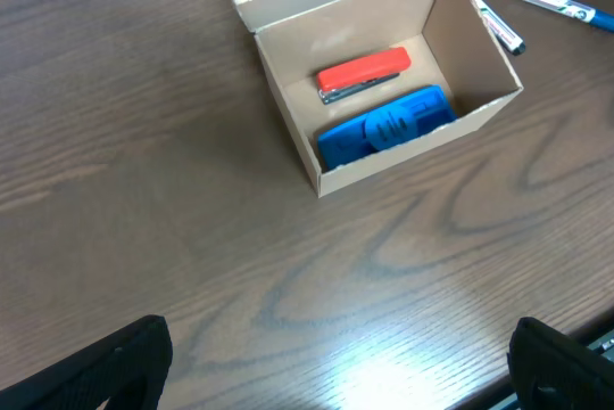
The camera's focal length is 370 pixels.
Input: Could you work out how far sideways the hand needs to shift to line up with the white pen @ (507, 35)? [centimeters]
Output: right 19.3 centimeters
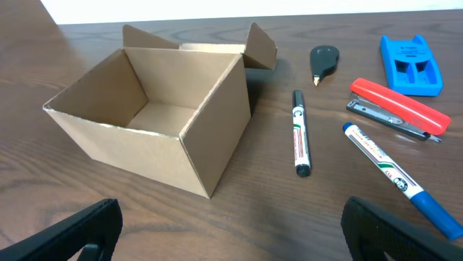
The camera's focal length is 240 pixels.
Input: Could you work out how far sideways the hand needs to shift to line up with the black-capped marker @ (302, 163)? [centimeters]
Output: right 7.7 centimeters
